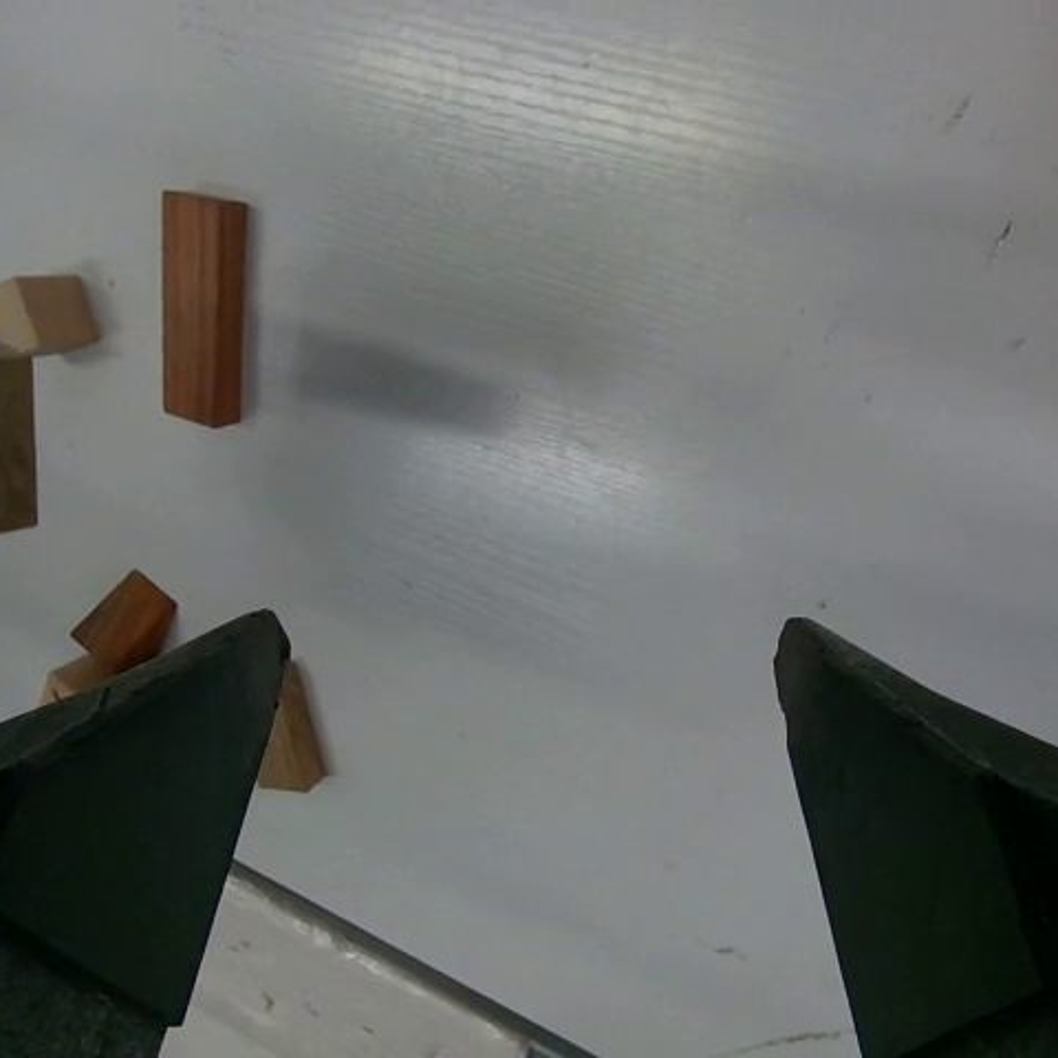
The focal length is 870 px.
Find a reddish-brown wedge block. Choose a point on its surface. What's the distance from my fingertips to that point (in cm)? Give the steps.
Where the fingertips would meet: at (526, 632), depth ≈ 14.9 cm
Reddish-brown wedge block: at (203, 230), depth ≈ 32.6 cm
Ahead = object depth − fingertip depth = 32.6 − 14.9 = 17.7 cm
Right of the fingertips ≈ -12.9 cm
Down from the fingertips ≈ -13.0 cm
Distance = √(ahead² + right² + down²) = √(17.7² + (-12.9)² + (-13.0)²) = 25.5 cm
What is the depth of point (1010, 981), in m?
0.071
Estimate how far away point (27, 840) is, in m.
0.079
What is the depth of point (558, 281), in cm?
29.2
